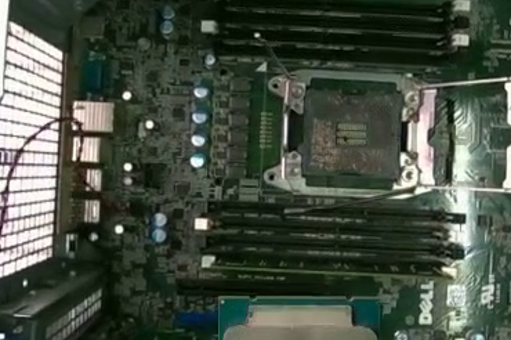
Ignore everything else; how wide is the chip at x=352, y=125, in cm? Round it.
6cm
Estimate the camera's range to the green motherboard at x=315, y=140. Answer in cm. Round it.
33cm
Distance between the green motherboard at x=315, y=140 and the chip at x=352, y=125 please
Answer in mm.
25mm
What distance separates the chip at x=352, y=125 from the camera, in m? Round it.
0.33m
